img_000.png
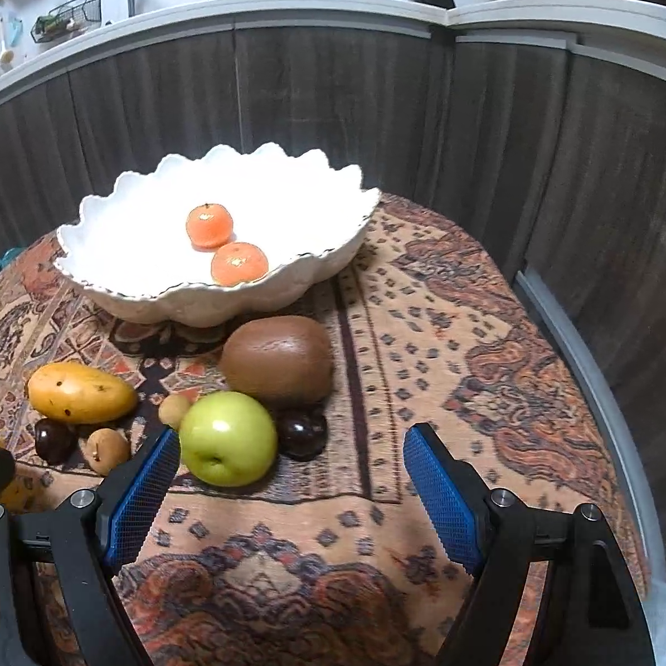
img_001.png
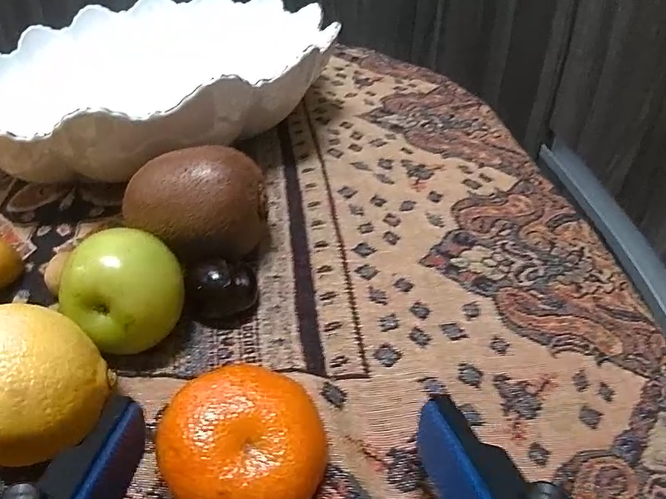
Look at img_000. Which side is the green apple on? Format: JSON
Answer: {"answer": "left"}
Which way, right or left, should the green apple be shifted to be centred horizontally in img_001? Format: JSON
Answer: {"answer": "right"}
